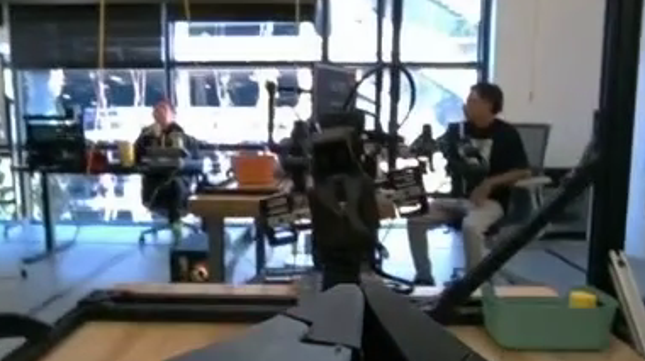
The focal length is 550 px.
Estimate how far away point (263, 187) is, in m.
2.374
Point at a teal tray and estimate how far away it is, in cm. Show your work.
Position in the image: (532, 324)
Opposite edges: (486, 318), (613, 318)
Size in pixels = 613 − 486 = 127 px
Physical size ≈ 15.0 cm
Distance from the camera = focal length × physical size ÷ size in pixels = 550 × 15.0 ÷ 127 = 65.0 cm
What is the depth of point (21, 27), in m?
4.638
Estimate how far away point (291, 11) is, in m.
4.659
